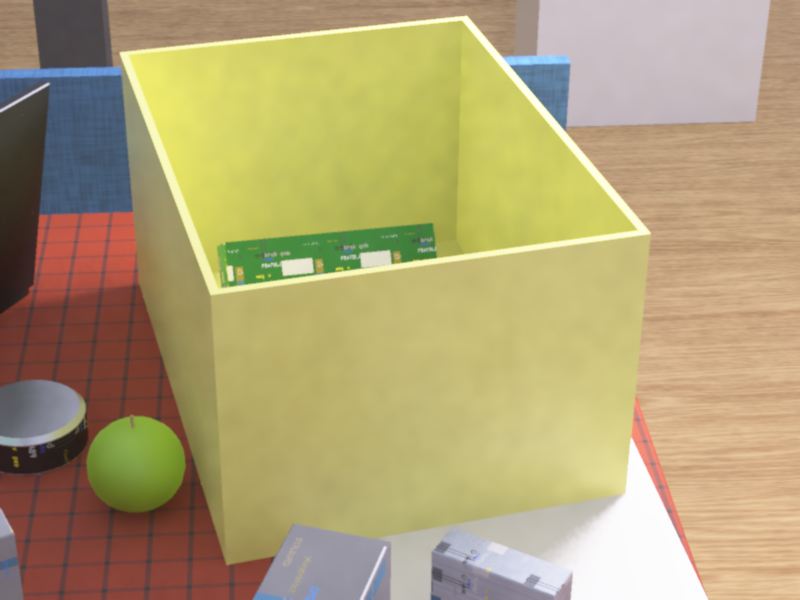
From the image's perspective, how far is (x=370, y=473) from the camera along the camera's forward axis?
3.908ft

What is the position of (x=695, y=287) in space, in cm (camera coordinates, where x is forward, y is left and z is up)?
(304.2, -52.4, 2.2)

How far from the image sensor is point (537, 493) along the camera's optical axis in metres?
1.24

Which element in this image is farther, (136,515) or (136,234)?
(136,234)

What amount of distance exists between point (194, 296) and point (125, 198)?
1.915ft

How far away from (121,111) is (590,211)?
60.5 centimetres

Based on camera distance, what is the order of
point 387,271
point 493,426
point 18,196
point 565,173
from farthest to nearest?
point 18,196, point 565,173, point 493,426, point 387,271

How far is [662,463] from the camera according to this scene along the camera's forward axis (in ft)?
8.52

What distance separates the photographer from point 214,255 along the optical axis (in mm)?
1525

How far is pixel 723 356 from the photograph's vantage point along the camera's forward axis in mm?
2851

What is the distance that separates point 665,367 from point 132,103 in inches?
63.53

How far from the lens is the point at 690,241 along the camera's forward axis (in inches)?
125.38

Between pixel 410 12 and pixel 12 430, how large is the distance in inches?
117.78

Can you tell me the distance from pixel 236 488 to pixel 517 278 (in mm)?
238

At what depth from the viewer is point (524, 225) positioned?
1391mm

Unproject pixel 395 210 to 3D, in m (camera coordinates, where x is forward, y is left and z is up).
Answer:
(1.554, 0.004, 0.081)

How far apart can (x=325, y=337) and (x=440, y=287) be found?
0.270ft

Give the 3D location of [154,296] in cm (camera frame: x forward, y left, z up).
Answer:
(141.3, 20.2, 0.3)

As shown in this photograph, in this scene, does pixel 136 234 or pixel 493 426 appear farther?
pixel 136 234

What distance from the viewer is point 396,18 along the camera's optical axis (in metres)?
4.11

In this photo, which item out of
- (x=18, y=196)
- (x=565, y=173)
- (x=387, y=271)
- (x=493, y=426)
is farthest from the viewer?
(x=18, y=196)

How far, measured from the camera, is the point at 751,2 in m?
3.48
